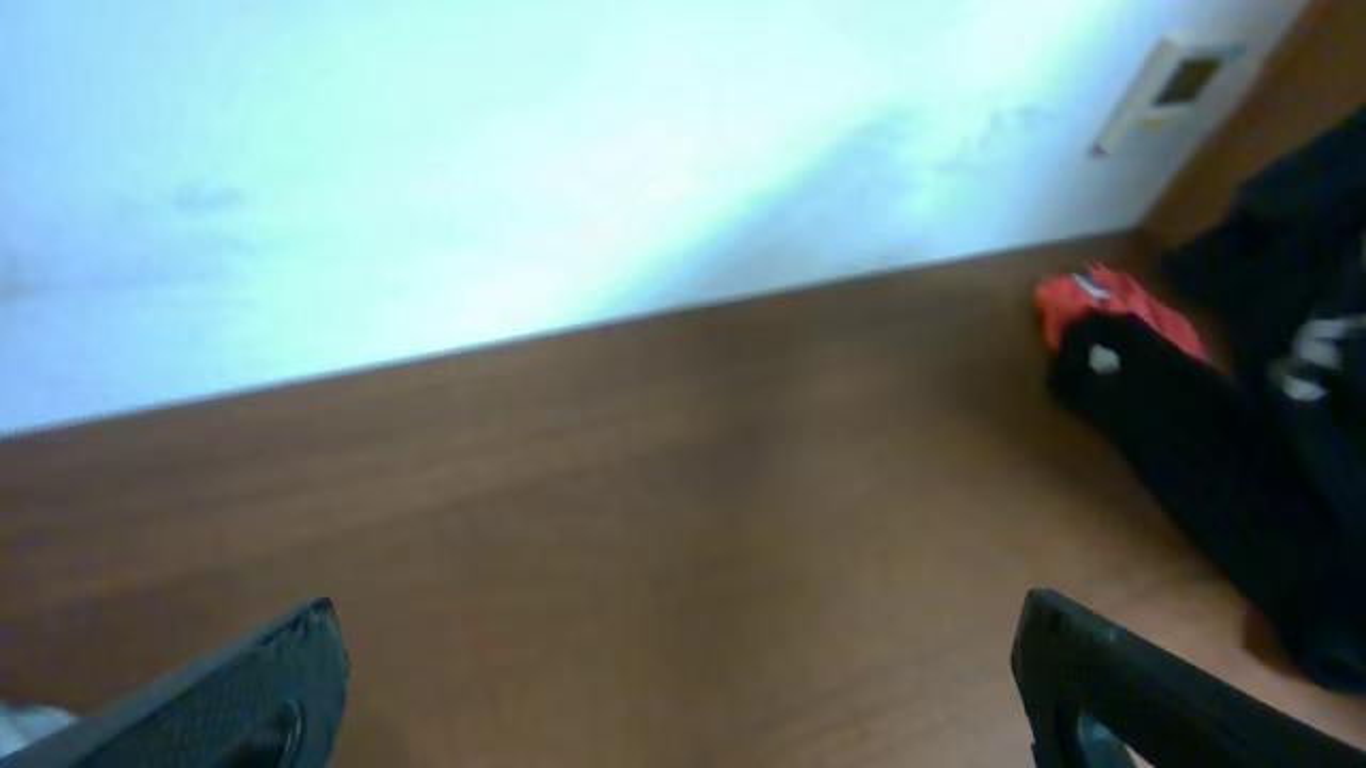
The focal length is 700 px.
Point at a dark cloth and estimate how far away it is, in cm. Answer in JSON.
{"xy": [1183, 423], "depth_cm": 63.5}
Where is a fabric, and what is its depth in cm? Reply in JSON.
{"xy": [1102, 291], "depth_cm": 79.7}
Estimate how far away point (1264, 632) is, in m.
0.55
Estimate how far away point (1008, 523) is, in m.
0.58
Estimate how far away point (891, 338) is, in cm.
71.5
